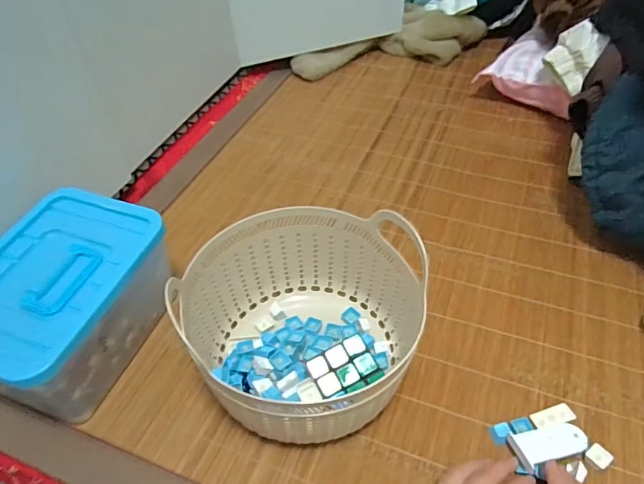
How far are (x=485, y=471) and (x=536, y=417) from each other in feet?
0.301

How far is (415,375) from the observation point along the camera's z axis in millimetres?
511

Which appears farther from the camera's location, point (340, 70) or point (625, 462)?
point (340, 70)

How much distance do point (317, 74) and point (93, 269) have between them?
2.217 ft

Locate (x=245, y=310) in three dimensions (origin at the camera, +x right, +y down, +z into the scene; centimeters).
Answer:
(-9.4, 8.6, 57.7)

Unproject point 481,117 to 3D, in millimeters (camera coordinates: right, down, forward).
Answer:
(294, -227, 884)

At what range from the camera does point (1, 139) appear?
0.646 metres

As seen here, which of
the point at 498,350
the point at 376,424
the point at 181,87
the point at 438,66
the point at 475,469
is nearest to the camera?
the point at 475,469

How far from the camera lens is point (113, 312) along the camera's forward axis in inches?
19.05

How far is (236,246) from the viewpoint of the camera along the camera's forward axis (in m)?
0.526

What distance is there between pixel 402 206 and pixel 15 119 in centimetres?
55.9

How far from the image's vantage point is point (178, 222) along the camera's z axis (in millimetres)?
700

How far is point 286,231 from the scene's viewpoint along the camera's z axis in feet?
1.802

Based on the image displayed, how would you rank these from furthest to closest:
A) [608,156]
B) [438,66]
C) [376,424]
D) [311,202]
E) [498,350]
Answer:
[438,66] → [311,202] → [608,156] → [498,350] → [376,424]

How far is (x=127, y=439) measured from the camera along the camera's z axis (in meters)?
0.481

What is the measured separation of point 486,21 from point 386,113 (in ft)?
1.136

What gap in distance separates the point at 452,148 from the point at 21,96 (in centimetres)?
65.8

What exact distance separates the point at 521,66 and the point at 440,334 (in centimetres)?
57.6

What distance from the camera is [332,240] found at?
55.5 centimetres

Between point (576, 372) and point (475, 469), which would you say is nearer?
point (475, 469)

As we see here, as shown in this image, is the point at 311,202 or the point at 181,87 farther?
the point at 181,87

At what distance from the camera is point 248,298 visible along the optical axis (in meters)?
0.575

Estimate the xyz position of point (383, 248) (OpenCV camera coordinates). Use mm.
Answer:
(65, 8, 497)
